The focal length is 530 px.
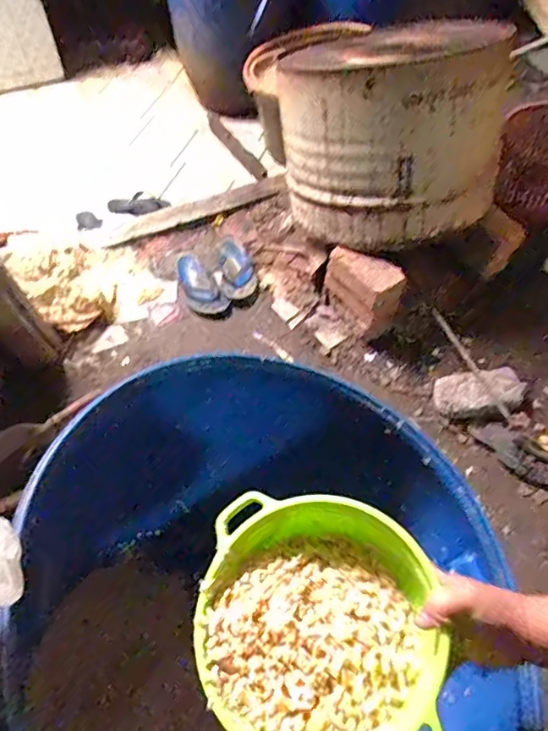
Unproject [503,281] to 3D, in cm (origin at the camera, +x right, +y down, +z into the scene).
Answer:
(71.0, -26.0, 163.2)

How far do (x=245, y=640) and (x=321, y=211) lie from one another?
1.165m

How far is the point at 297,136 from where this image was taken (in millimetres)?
1323

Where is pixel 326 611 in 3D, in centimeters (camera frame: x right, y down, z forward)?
(4.8, 22.5, 48.3)

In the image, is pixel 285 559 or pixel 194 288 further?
pixel 194 288

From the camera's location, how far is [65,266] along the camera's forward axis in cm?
153.2

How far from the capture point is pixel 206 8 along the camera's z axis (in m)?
2.031

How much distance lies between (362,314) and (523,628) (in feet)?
3.734

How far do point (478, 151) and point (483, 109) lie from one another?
11.1 centimetres

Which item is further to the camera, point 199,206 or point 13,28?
point 13,28

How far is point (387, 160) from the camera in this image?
1243 millimetres

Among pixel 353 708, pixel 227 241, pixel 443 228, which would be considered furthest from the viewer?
pixel 227 241

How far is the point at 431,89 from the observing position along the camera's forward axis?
1127 millimetres

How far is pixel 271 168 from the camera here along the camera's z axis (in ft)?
7.396

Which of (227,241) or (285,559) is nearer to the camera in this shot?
(285,559)

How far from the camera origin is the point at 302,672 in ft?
1.505

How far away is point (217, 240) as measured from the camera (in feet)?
5.755

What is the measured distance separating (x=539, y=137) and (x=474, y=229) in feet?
1.807

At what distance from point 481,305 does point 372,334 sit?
40.2cm

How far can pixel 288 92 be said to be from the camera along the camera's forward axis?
1282 millimetres

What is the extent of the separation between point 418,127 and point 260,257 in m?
0.668

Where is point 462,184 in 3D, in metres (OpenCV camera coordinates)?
(0.460, -0.443, 1.289)

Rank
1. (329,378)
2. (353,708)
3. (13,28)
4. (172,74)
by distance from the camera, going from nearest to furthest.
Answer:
(353,708) < (329,378) < (13,28) < (172,74)
